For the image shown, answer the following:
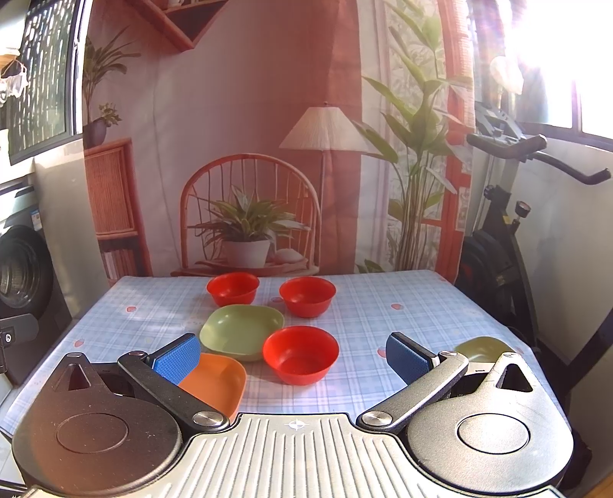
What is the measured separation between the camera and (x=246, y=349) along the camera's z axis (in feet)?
1.641

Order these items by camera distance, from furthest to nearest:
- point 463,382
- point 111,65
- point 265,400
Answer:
1. point 111,65
2. point 265,400
3. point 463,382

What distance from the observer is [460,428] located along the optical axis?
1.88 inches

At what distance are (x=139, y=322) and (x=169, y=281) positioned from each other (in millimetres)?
204

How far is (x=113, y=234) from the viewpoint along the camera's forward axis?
79.9 cm

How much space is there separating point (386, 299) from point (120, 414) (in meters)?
0.651

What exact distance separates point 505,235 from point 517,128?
16.50 inches

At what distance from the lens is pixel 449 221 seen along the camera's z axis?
83.3 cm

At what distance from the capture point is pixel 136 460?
0.038 metres

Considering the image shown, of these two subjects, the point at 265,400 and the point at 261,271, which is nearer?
the point at 265,400

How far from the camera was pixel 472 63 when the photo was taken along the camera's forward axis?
1.988ft

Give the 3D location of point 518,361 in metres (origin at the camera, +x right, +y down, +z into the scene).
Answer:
(0.077, 0.032, 0.072)

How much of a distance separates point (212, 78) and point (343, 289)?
2.184ft

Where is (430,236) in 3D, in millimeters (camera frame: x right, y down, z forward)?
(441, -99, 852)

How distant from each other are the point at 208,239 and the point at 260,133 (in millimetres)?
346

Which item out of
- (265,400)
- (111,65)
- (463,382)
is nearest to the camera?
(463,382)

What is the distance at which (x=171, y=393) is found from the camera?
0.214 ft

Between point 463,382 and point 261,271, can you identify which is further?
point 261,271

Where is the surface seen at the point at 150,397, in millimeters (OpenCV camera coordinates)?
(-38, 35, 64)

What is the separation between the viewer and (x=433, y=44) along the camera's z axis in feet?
1.934

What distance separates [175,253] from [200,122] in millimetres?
409

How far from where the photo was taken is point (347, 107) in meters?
0.683

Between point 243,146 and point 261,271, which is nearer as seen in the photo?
point 243,146
